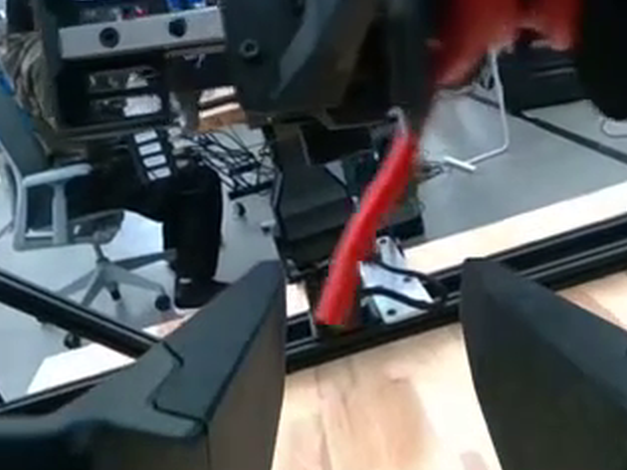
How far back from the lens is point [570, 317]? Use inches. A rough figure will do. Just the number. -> 3
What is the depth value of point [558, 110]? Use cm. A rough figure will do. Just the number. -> 384
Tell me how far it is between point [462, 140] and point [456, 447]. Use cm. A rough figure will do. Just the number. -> 340
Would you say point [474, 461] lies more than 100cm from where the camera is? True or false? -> false
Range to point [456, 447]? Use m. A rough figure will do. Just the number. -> 0.47
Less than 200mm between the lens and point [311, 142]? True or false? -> false
